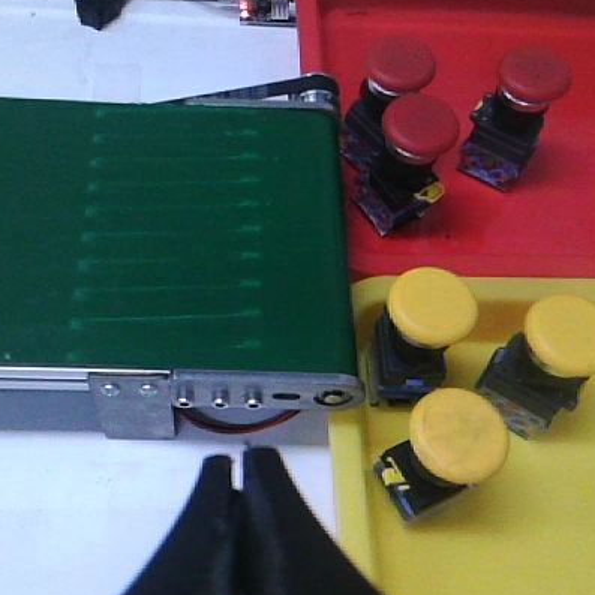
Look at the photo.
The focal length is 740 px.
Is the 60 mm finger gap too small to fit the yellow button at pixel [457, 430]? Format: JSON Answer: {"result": false}
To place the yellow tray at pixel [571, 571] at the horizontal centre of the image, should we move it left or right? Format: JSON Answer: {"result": "left"}
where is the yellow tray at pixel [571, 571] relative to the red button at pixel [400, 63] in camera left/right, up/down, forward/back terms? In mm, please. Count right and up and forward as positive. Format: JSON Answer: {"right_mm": 64, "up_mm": -244, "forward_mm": -54}
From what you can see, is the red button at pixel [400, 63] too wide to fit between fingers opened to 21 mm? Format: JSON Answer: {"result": true}
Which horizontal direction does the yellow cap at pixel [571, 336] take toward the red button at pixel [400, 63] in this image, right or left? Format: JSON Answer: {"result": "left"}
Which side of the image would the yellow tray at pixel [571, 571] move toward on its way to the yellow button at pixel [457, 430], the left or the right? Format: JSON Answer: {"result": "left"}
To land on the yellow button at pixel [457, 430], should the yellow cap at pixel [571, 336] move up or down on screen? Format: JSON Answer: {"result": "down"}
